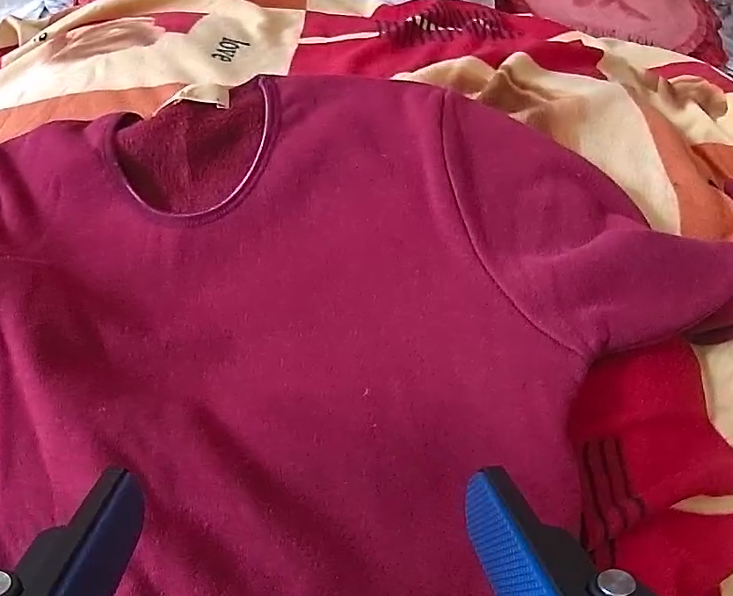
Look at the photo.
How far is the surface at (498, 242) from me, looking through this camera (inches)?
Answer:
About 10.7 in
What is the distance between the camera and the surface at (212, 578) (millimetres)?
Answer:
About 179 mm
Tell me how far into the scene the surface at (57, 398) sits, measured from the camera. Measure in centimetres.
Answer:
About 21.9 cm
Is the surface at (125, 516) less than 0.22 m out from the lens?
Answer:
Yes
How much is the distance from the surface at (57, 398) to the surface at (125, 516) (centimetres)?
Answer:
About 15.9 cm
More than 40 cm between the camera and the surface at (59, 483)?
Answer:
No
